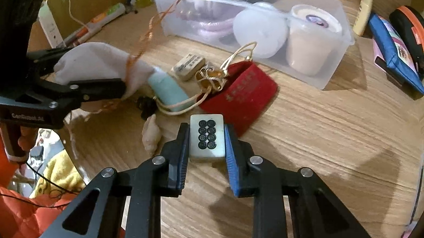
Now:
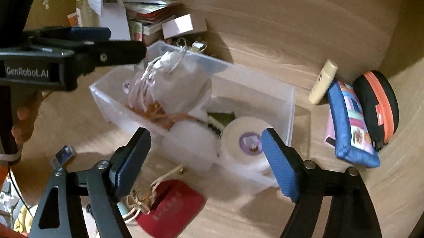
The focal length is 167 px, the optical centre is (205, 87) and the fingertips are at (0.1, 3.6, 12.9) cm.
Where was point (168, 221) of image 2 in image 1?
[244, 102]
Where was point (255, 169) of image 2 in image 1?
[330, 31]
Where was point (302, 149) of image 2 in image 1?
[357, 63]
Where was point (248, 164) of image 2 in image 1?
[321, 28]
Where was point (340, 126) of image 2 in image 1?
[386, 41]
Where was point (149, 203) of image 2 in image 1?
[221, 79]
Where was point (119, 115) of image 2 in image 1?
[184, 18]
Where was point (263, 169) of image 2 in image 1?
[338, 32]
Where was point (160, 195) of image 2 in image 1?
[232, 76]
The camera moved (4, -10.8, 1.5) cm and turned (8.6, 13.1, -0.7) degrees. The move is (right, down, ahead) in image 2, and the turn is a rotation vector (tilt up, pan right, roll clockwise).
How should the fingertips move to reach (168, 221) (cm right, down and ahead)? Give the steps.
Match in image 1: (244, 102)
Lens distortion: too large to triangulate
Depth by eye ≈ 13.2 cm
Right of the camera ≈ -4.0 cm
Down from the camera ≈ 14.5 cm
From the fingertips = (right, down, depth) - fingertips = (-4.0, 14.5, 13.2) - (0.1, 3.6, 12.9) = (-4.1, 10.9, 0.3) cm
Between the fingers? no
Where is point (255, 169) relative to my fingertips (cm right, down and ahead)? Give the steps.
Match in image 1: (330, 31)
Lens distortion: too large to triangulate
Depth by eye ≈ 14.2 cm
Right of the camera ≈ 4.8 cm
Down from the camera ≈ 7.9 cm
From the fingertips = (right, down, depth) - fingertips = (4.8, 7.9, 14.2) - (0.1, 3.6, 12.9) = (4.7, 4.3, 1.3) cm
Between the fingers? no
